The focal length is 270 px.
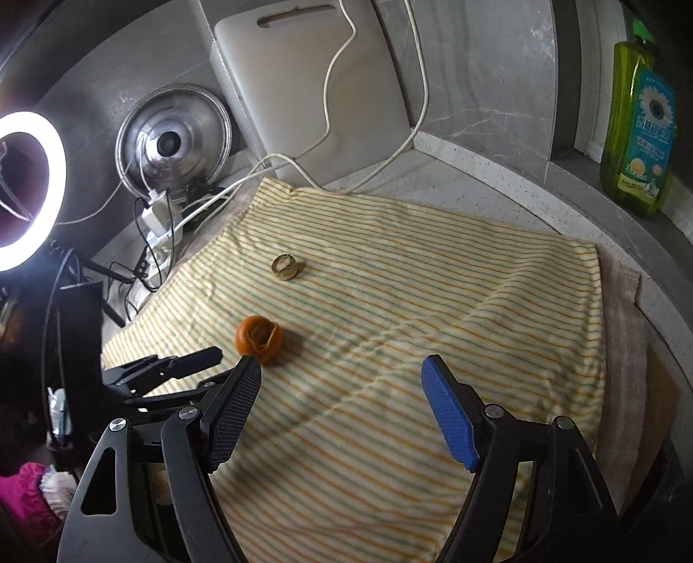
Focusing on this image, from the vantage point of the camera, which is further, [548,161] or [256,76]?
[256,76]

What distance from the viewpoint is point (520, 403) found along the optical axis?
0.497 ft

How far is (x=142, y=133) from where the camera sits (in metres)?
0.40

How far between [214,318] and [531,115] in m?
0.47

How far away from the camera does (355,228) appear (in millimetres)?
332

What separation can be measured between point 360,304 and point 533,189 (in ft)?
0.93

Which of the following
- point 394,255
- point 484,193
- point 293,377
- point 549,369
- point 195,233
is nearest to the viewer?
point 549,369

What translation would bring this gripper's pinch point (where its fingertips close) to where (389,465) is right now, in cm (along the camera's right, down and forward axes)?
(3.2, 8.6, 2.3)

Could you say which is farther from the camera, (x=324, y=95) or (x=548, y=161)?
(x=324, y=95)

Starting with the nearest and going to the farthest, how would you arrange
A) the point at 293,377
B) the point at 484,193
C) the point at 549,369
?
the point at 549,369, the point at 293,377, the point at 484,193

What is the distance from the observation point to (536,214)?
0.29 metres

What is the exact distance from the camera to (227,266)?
34.5 cm

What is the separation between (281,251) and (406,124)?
345 mm

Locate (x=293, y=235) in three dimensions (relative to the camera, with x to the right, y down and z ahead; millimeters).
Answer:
(-65, -71, 351)

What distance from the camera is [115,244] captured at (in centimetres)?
53.3

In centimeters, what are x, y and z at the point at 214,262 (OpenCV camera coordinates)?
(-18.4, -3.8, 35.5)

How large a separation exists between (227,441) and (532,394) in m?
0.20

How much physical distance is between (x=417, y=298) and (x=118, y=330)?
1.573ft

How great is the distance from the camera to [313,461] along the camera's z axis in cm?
16.5

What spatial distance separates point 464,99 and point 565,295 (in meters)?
0.31

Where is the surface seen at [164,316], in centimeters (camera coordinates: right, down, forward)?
(-25.0, 4.0, 31.5)

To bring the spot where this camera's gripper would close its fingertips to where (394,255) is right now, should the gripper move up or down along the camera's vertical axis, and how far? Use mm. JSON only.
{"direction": "up", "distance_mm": 72}

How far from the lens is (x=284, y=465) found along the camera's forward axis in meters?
0.17

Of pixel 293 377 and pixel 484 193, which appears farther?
pixel 484 193

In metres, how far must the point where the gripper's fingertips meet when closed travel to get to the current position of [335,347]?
0.11

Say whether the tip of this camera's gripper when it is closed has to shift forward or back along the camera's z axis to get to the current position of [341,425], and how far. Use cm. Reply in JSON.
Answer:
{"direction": "forward", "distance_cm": 5.1}

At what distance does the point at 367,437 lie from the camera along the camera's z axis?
17.0 centimetres
